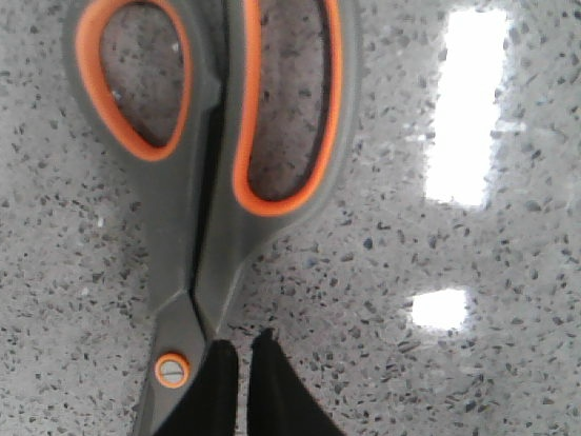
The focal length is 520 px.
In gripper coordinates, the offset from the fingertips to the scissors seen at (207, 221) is 0.9 cm to the left, 2.4 cm up and 3.7 cm forward.
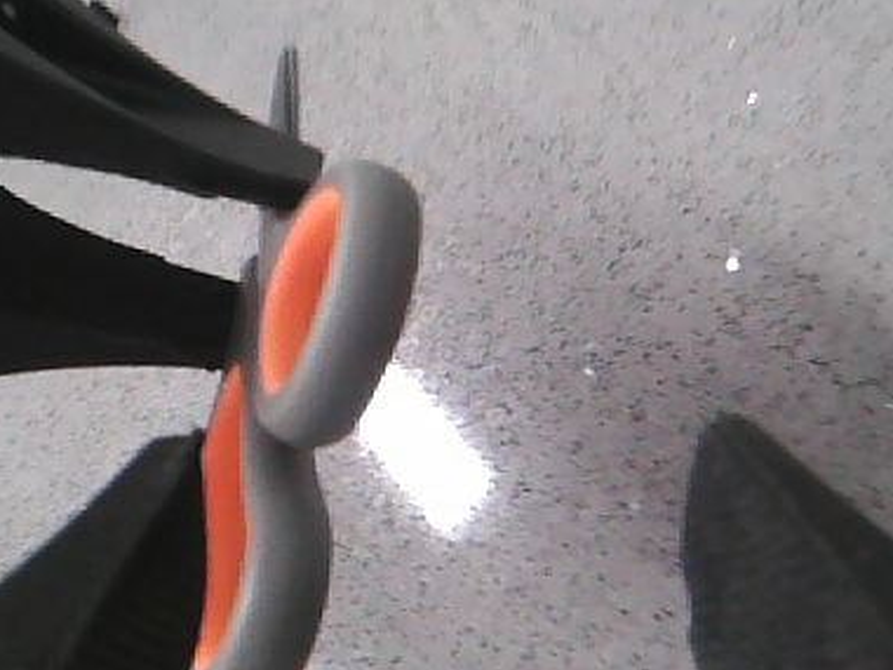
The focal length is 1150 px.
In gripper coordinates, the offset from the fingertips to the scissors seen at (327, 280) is 1.6 cm to the left, 0.8 cm up and 3.7 cm forward.
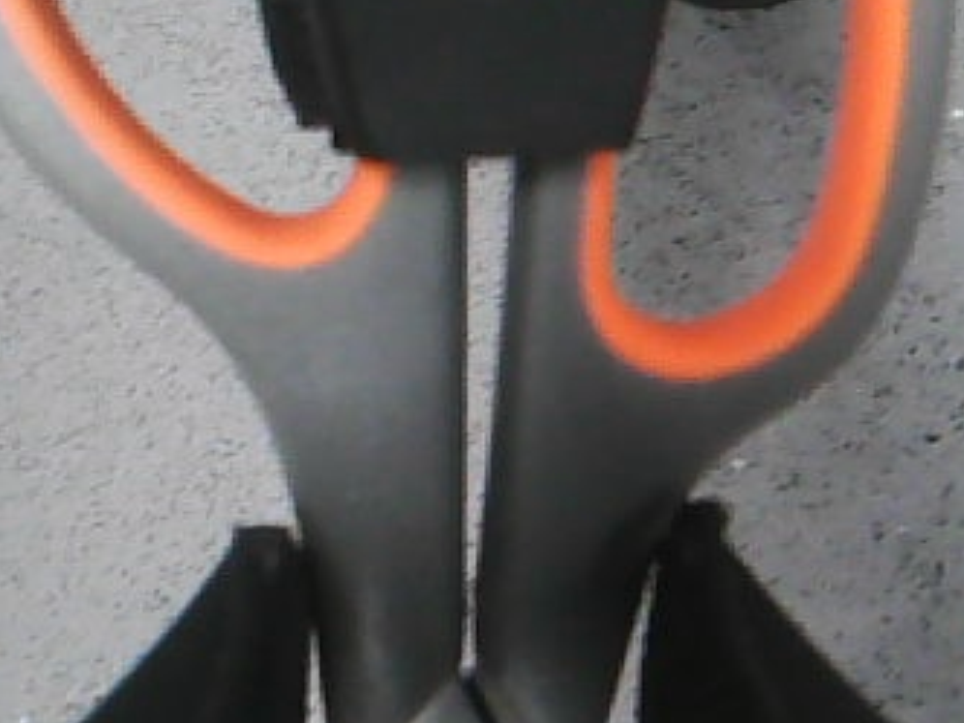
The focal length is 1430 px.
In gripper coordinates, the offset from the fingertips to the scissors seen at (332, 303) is 1.0 cm to the left, 3.3 cm up and 0.9 cm back.
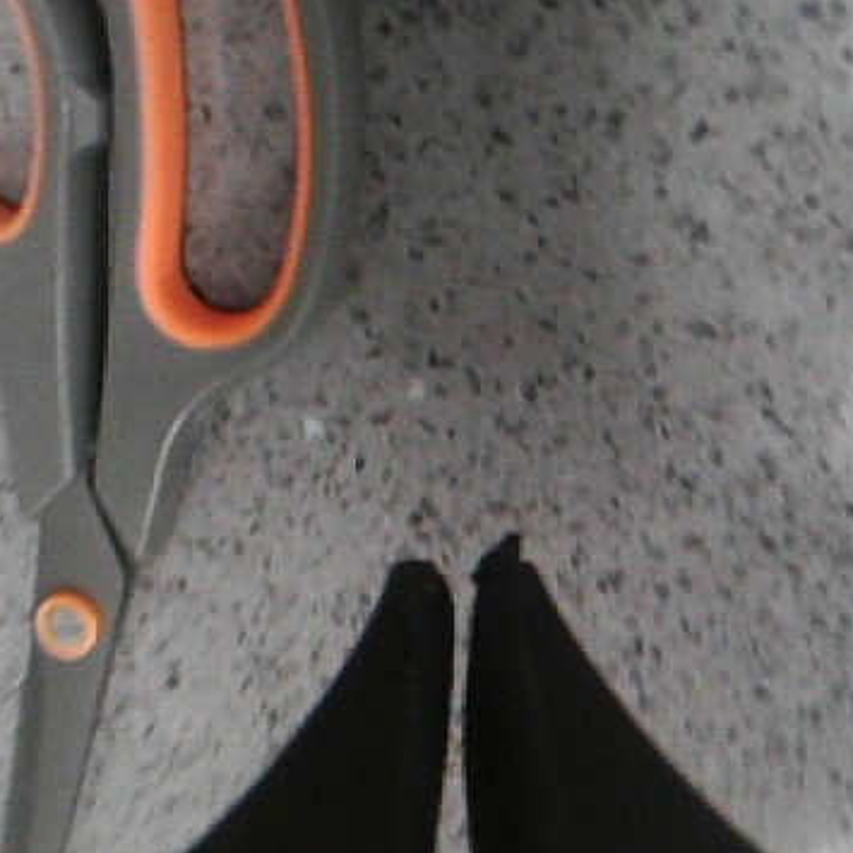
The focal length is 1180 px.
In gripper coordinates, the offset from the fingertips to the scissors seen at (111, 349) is 4.9 cm to the left, 0.7 cm up and 6.2 cm forward.
